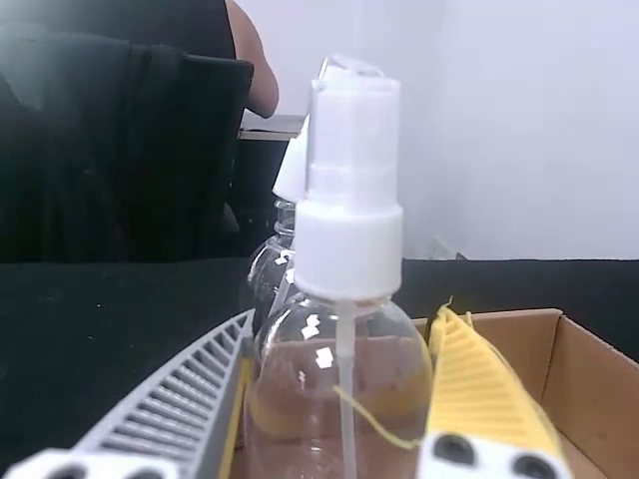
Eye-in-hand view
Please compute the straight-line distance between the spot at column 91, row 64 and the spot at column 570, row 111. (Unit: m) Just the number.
0.864
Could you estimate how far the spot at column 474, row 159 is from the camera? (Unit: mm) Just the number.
1196
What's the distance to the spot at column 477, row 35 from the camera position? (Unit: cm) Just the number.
115.1
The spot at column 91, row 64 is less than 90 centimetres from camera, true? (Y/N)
Y.
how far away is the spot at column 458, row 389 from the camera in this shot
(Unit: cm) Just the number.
9.4
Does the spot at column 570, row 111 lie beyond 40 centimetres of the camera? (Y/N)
Y.
